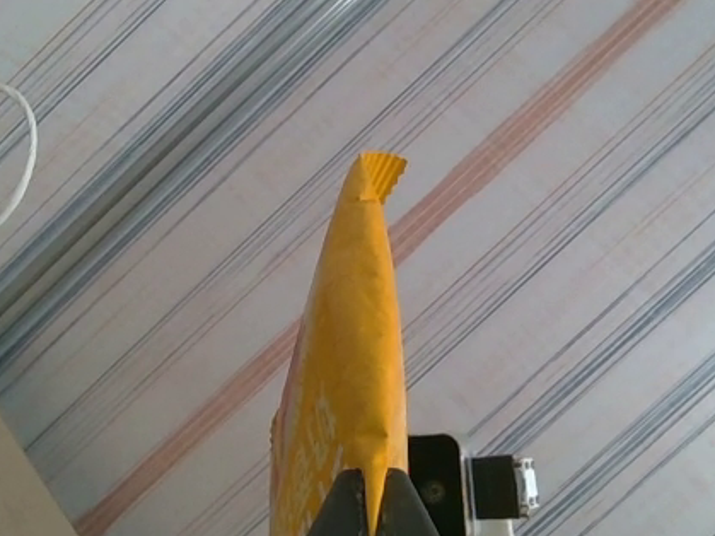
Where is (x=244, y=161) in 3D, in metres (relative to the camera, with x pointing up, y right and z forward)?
(0.120, -0.127, 0.753)

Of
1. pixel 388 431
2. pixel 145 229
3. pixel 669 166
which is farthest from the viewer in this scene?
pixel 145 229

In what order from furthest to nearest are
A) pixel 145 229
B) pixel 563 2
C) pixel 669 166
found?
pixel 145 229
pixel 563 2
pixel 669 166

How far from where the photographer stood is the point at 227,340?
72.4 cm

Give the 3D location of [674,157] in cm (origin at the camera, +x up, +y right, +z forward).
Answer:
(11.1, 32.2, 66.8)

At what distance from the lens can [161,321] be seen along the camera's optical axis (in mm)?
744

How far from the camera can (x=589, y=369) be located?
653 mm

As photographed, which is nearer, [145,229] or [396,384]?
[396,384]

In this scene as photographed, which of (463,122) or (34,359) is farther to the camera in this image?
(34,359)

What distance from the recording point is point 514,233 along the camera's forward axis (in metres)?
0.686

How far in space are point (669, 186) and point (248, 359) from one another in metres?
0.471

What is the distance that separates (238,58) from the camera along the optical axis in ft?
2.411

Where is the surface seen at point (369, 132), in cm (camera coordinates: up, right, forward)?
(14.8, 1.3, 73.0)

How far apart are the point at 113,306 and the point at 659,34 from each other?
663mm

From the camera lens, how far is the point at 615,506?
2.068 ft

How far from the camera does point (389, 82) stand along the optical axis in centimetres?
73.5

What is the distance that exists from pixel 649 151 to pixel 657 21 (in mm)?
142

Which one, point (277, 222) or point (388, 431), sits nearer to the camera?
point (388, 431)

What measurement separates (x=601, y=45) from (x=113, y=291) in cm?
60.0

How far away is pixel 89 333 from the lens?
760mm

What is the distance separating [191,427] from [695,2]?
69.7 cm

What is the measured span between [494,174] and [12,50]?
46.0cm

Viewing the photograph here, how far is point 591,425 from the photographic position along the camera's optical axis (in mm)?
645
